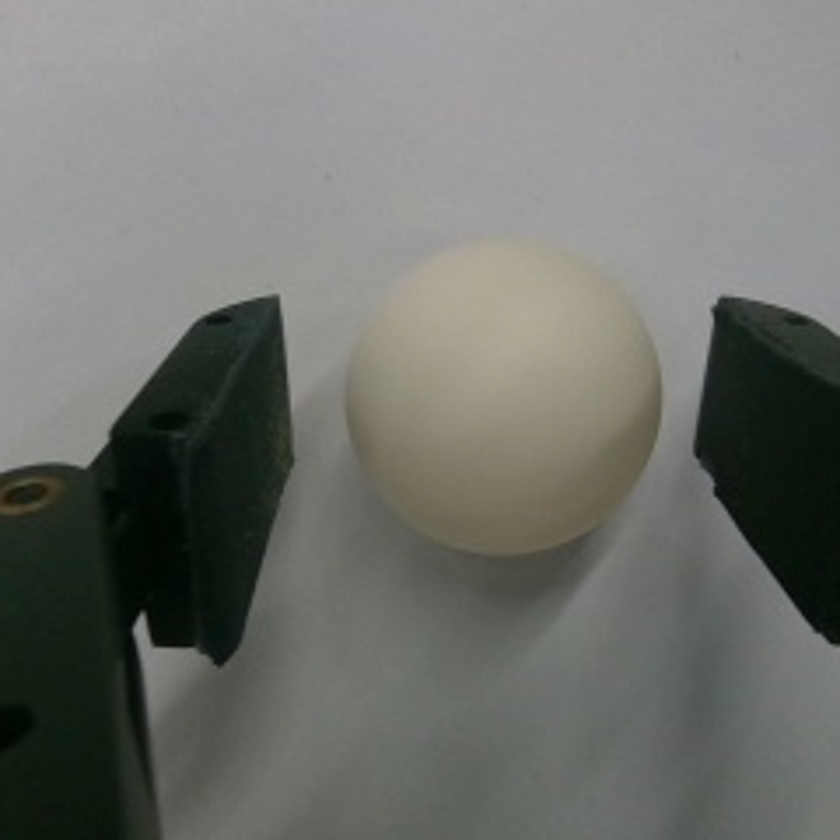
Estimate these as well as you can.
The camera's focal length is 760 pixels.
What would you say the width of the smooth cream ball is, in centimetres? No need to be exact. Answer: The estimated width of the smooth cream ball is 4 centimeters.
